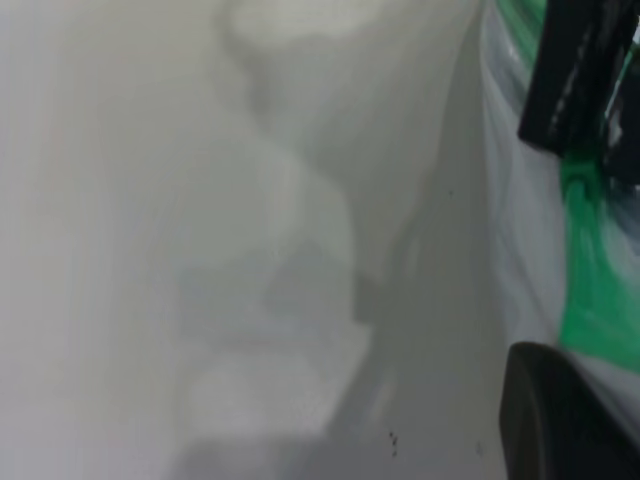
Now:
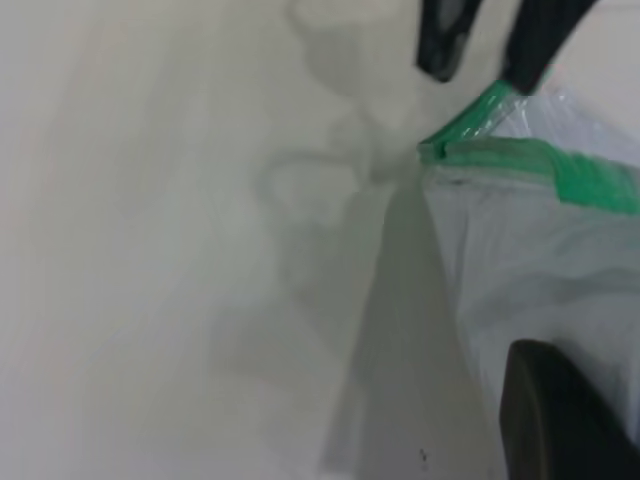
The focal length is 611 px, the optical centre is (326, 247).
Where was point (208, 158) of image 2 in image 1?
[112, 68]
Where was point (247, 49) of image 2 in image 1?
out of view
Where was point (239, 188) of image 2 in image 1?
[154, 106]
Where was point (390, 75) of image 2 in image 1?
out of view
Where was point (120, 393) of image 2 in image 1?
[13, 380]
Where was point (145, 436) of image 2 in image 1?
[48, 432]
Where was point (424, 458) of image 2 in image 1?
[396, 436]
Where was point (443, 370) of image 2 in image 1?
[417, 326]
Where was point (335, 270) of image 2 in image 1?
[281, 208]
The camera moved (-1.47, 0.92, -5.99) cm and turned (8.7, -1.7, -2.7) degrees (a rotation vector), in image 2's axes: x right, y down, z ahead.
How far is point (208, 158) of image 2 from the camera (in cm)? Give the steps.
Match in image 1: (112, 68)
Lens distortion: small
Without the rotation = (112, 68) rotated by (-8.7, 1.7, 2.7) degrees = (145, 157)
Parallax in x = 145 - 208 = -63 px
Pixels from centre = 145 - 326 = -181 px
Depth = (focal length * move right - pixels from centre * move ahead) / parallax = (611 * (-1.47) - (-181) * (-5.99)) / (-63) = (-898.17 - 1084.19) / (-63) = -1982.36 / (-63) = 31.5 cm
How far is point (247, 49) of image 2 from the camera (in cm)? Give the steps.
Match in image 1: out of view, so can't triangulate
Depth by eye: about 35.6 cm
